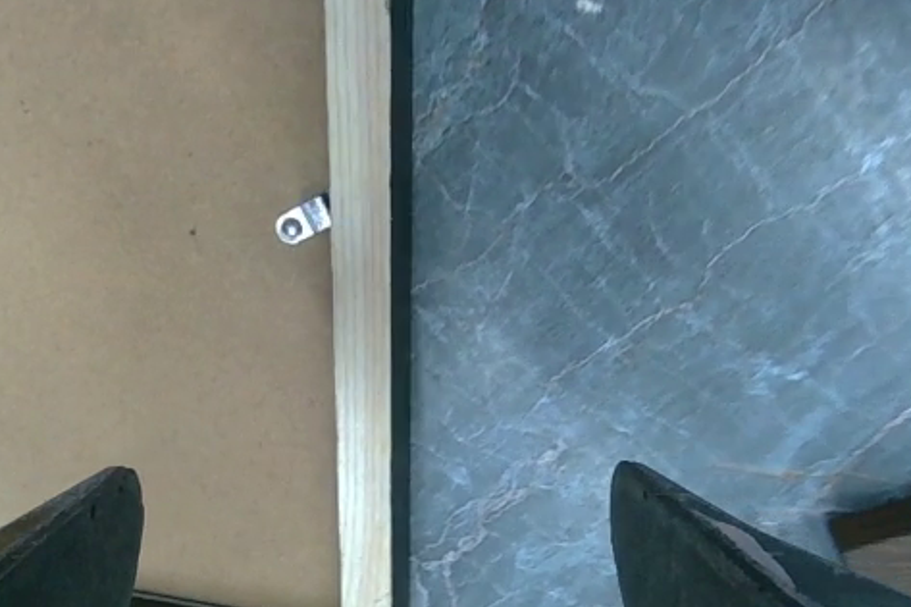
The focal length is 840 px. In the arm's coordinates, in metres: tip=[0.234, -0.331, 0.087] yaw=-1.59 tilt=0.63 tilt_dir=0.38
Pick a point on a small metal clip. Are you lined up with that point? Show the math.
Small metal clip: at (305, 220)
Where the gripper would land if lowered straight down: (453, 368)
Error right in the image ~ -0.035 m
Error up in the image ~ 0.039 m
Image right, in the arm's axes = (cos(yaw), sin(yaw)) = (cos(-1.59), sin(-1.59)) = (-0.019, -1.000)
Image up, in the arm's axes = (-sin(yaw), cos(yaw)) = (1.000, -0.019)
Move = error right * image right + error up * image up = -0.035 * (-0.019, -1.000) + 0.039 * (1.000, -0.019) = (0.040, 0.034) m
New position = tip + move = (0.234, -0.331) + (0.040, 0.034) = (0.274, -0.297) m
Distance to move = sqrt(0.040**2 + 0.034**2) = 0.052 m
Lined up (within 0.02 m)? 0.052 >= 0.02, so no
